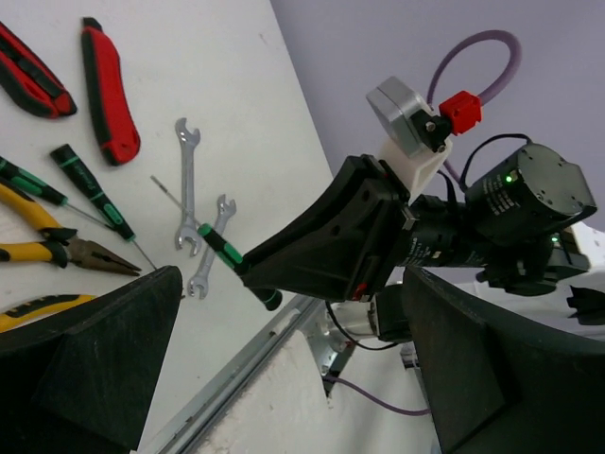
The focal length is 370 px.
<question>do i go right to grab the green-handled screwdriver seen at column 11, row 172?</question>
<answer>no</answer>
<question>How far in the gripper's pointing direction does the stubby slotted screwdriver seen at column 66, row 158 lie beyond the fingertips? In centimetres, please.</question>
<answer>15.4 cm</answer>
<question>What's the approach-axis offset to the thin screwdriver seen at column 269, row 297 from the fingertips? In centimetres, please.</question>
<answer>6.5 cm</answer>
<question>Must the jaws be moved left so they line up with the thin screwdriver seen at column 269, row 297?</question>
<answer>yes</answer>
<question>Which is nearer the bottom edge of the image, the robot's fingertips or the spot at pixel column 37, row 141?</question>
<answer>the robot's fingertips</answer>
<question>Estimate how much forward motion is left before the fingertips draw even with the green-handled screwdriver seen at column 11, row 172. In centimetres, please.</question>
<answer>11.8 cm</answer>
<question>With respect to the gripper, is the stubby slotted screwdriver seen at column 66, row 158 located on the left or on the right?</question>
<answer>left</answer>
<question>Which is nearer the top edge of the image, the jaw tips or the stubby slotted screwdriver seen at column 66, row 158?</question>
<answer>the stubby slotted screwdriver seen at column 66, row 158</answer>
